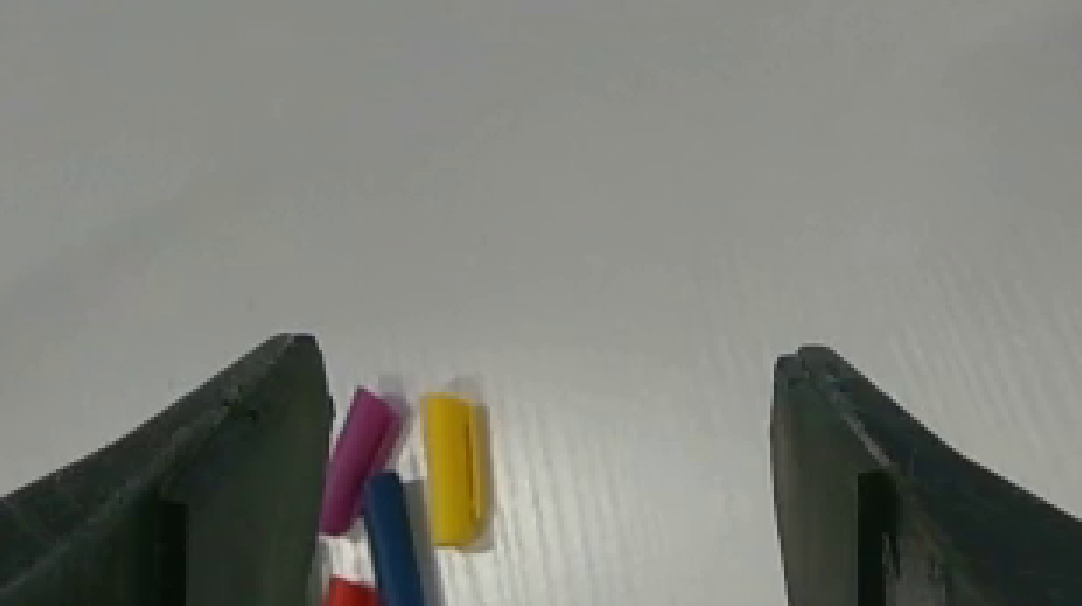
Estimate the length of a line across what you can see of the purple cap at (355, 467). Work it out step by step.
Physical size ~ 4.0 cm
Endpoints: (329, 535), (381, 400)
Size in the image = sqrt((381 - 329)**2 + (535 - 400)**2) = 145 px
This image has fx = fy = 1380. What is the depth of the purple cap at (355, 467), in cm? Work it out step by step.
Distance from the camera = focal length * physical size / size in the image = 1380 * 4.0 / 145 = 38.1 cm
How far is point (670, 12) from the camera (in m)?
0.400
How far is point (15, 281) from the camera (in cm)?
47.8
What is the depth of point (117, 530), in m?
0.091
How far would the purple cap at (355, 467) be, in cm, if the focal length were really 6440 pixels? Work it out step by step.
Distance from the camera = focal length * physical size / size in the image = 6440 * 4.0 / 145 = 177.7 cm
